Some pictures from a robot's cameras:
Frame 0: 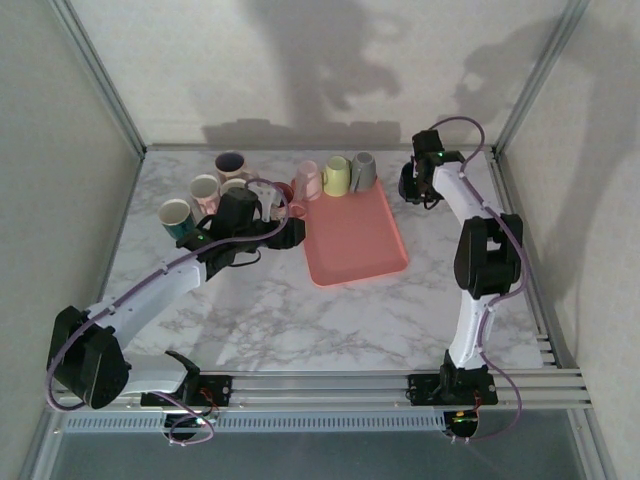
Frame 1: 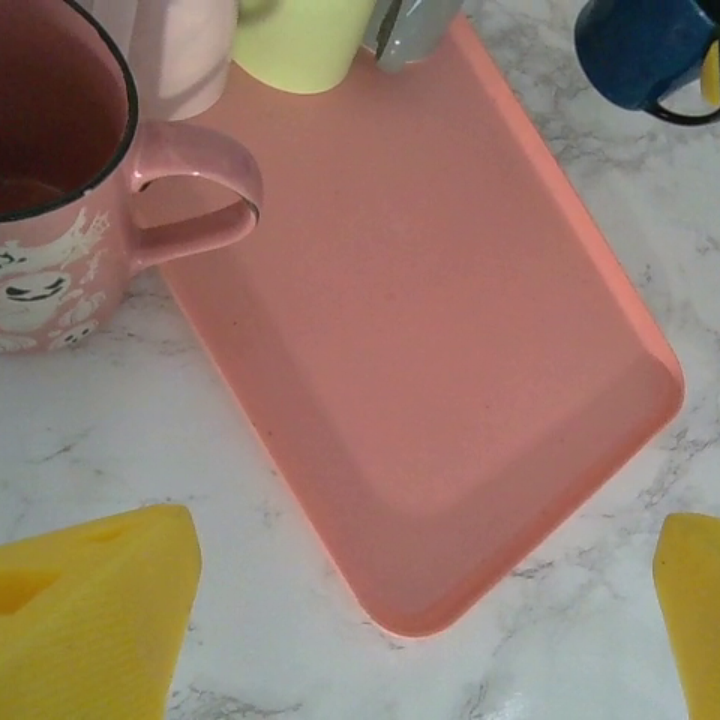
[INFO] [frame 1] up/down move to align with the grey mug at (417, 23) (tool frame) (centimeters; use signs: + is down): -7.5
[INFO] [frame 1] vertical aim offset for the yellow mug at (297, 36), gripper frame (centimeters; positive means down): -6.8
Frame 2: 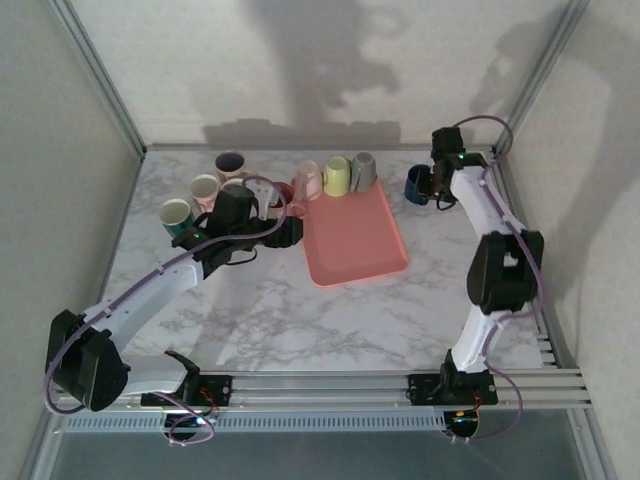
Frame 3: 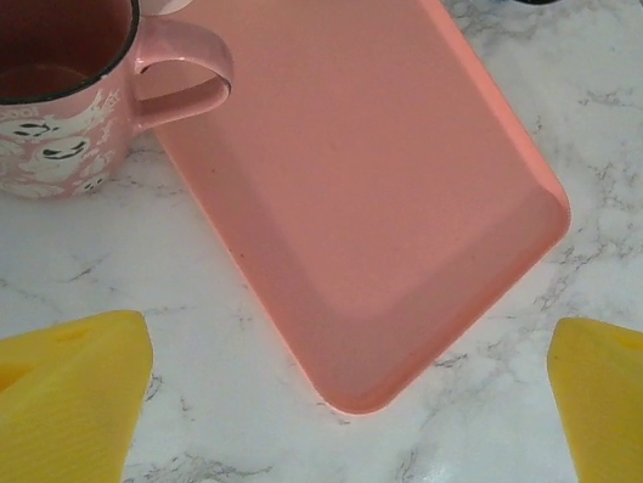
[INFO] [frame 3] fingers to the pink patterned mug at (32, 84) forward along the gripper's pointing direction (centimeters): 18.7
